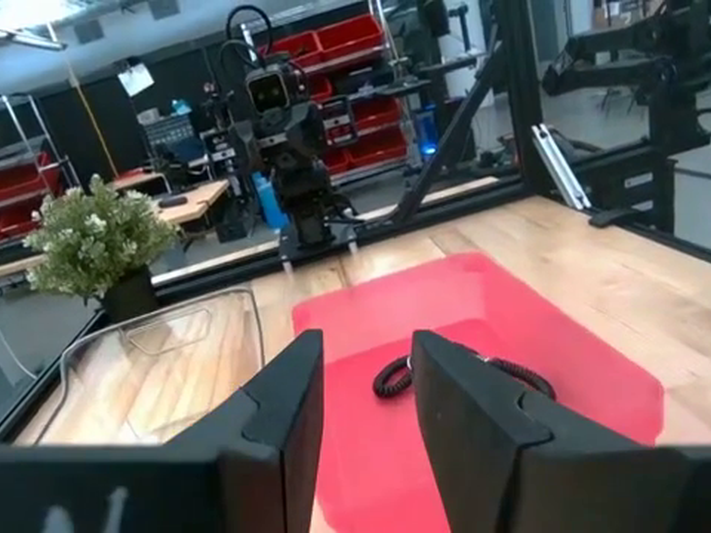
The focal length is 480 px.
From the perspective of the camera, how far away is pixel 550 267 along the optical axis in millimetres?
559

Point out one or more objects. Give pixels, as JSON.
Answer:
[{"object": "black keychains", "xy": [405, 375]}]

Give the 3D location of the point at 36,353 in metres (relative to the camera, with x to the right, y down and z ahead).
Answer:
(-2.119, 0.575, 3.033)

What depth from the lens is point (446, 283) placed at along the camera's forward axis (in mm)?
484

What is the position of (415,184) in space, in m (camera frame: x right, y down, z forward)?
(0.095, -0.132, 0.781)

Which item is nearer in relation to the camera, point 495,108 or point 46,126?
point 495,108

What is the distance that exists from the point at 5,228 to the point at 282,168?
4.64 m

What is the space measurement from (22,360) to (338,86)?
138.15 inches

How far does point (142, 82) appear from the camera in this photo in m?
4.30

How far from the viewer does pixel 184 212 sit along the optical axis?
78.06 inches

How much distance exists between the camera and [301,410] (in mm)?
69

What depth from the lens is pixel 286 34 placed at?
4.55 metres

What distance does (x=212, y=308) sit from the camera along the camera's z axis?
2.301ft

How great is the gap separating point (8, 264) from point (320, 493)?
227.2 cm

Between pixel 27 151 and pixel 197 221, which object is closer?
pixel 197 221

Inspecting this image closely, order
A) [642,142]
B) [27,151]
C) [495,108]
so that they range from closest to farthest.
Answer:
[495,108] → [642,142] → [27,151]

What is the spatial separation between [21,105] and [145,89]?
3.731 feet

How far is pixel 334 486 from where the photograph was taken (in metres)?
0.34
